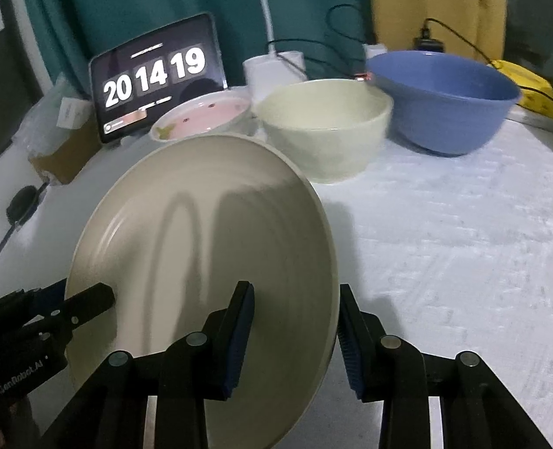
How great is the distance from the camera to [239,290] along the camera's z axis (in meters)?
0.113

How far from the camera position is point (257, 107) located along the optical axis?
0.221m

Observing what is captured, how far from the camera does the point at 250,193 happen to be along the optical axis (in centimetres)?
15.8

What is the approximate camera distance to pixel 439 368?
2.52 inches

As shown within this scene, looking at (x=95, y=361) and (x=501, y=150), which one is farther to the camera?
(x=501, y=150)

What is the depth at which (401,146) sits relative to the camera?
0.252m

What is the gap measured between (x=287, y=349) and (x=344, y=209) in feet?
0.430

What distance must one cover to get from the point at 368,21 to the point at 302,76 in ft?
0.516

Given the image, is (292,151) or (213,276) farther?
(292,151)

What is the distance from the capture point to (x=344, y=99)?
24.7 centimetres

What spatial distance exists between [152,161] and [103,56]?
375mm

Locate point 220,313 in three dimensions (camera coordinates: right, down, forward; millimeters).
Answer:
(-22, 34, 98)

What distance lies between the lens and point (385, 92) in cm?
20.4

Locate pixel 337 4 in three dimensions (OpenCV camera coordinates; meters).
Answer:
(0.090, -0.346, 0.310)

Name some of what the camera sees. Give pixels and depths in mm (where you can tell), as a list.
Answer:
- pink-lined bowl (204, 115): 317 mm
- larger blue bowl (442, 99): 158 mm
- pale cream bowl (324, 129)

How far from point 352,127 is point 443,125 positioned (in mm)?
90

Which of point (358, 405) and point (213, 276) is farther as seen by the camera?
point (213, 276)

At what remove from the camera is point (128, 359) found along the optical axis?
0.068 m
